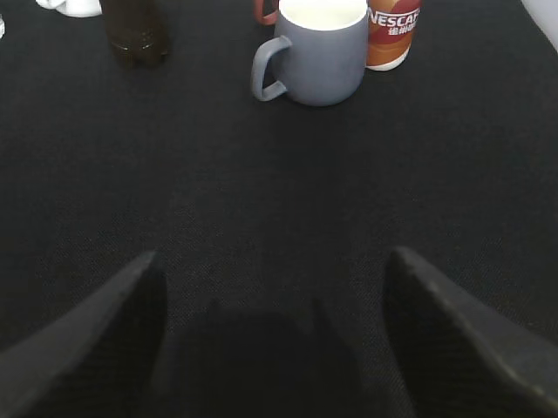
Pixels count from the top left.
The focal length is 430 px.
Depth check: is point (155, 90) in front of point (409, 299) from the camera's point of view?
No
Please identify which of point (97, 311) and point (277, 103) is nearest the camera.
point (97, 311)
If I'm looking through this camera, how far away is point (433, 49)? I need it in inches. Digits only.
16.0
